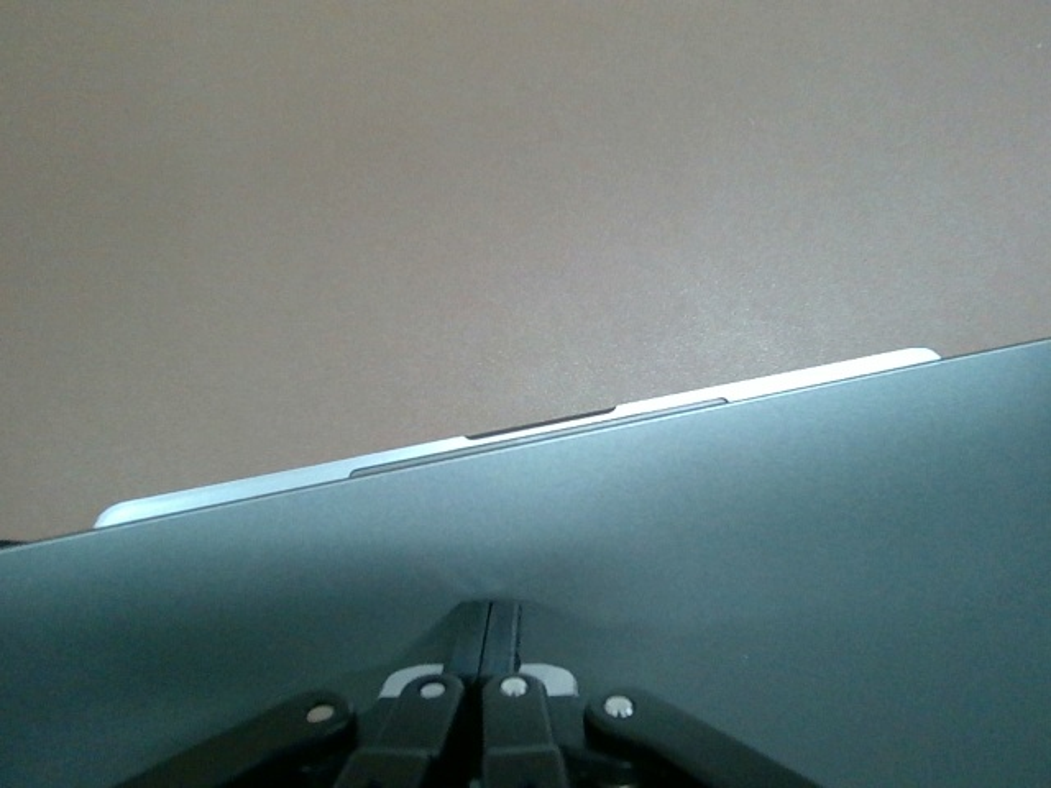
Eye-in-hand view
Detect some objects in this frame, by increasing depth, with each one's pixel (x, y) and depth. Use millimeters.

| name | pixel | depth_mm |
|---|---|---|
| dark gray panel | [846, 580] | 153 |
| silver laptop | [284, 481] | 212 |

